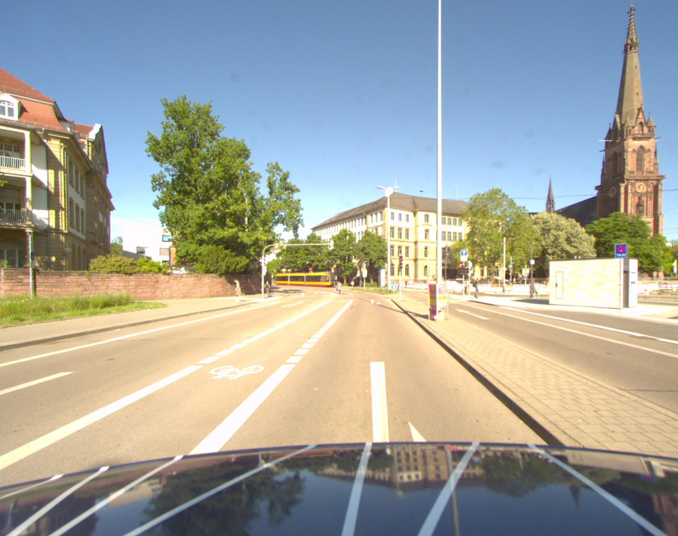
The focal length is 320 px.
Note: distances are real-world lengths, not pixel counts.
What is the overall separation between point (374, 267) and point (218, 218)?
4106cm

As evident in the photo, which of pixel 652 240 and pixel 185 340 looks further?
pixel 652 240

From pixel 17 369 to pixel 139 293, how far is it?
68.4ft

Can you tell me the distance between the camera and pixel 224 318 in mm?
15879

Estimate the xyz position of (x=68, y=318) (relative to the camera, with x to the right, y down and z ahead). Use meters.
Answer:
(-11.14, 2.14, 14.31)

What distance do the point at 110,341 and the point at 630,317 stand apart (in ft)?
65.4

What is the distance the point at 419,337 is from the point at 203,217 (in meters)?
29.4

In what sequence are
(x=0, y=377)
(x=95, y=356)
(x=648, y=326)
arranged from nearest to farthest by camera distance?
(x=0, y=377) → (x=95, y=356) → (x=648, y=326)

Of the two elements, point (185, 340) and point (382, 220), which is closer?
point (185, 340)

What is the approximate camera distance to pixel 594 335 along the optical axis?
29.6 ft

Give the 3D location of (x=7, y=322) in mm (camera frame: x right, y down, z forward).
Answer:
(-11595, 1978, 12366)

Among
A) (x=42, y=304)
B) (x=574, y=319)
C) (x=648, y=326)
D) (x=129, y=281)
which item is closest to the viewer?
(x=648, y=326)

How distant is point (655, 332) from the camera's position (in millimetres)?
9148

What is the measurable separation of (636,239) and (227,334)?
308 feet

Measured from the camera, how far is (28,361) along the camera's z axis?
26.7ft

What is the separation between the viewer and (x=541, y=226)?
202 feet

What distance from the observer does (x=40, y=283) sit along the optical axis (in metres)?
22.4

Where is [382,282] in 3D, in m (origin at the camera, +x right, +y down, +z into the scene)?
(9.90, 3.24, 67.78)

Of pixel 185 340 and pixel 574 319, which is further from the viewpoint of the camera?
pixel 574 319

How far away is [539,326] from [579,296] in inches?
371

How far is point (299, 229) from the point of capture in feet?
124

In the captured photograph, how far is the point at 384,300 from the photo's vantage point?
2539cm

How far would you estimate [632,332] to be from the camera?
938cm
